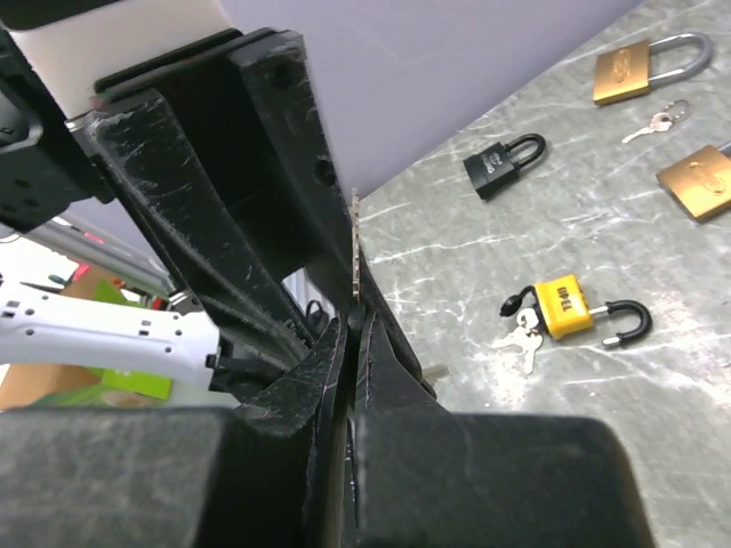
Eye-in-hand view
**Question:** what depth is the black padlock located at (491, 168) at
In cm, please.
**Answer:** 49.6

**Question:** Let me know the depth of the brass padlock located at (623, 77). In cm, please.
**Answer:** 45.6

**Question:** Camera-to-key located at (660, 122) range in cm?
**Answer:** 42.1

